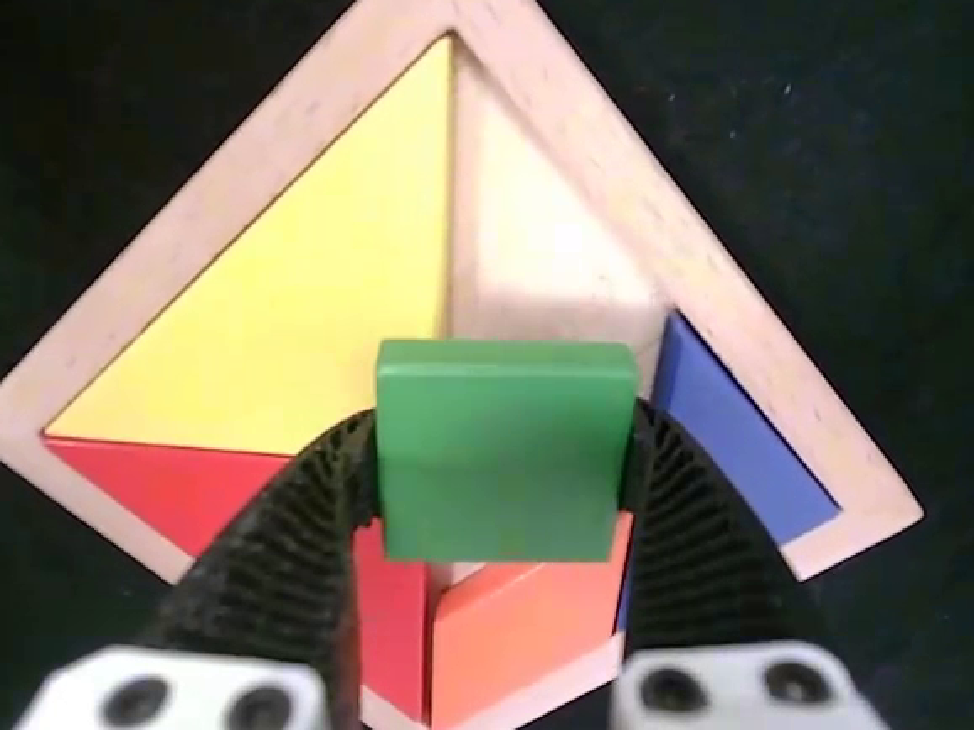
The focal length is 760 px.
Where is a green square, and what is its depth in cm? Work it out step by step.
Pixel: (503, 436)
Endpoints: (379, 450), (623, 450)
Size in the image = 623 - 379 = 244 px
True size ≈ 3.8 cm
Distance from the camera = focal length * true size / size in the image = 760 * 3.8 / 244 = 11.8 cm
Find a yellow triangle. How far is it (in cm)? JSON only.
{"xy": [258, 357], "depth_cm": 12.4}
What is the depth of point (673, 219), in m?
0.11
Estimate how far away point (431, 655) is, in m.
0.16
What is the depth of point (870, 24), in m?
0.11
